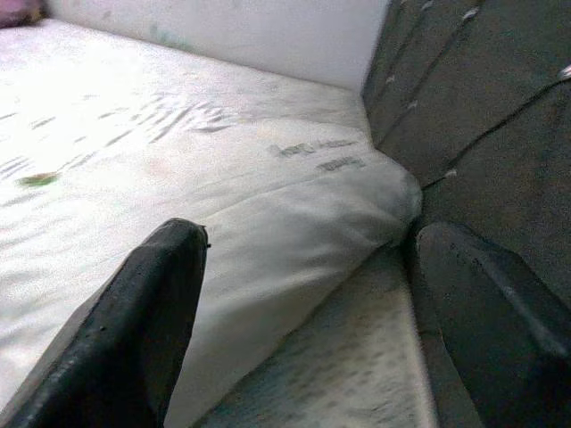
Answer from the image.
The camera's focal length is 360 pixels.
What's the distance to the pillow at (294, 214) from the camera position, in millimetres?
approximately 376 millimetres

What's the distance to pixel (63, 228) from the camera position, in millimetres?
approximately 314 millimetres

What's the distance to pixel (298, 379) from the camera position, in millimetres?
approximately 379 millimetres

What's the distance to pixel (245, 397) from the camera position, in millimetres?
approximately 350 millimetres

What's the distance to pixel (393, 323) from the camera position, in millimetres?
approximately 466 millimetres

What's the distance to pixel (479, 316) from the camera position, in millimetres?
approximately 74 millimetres

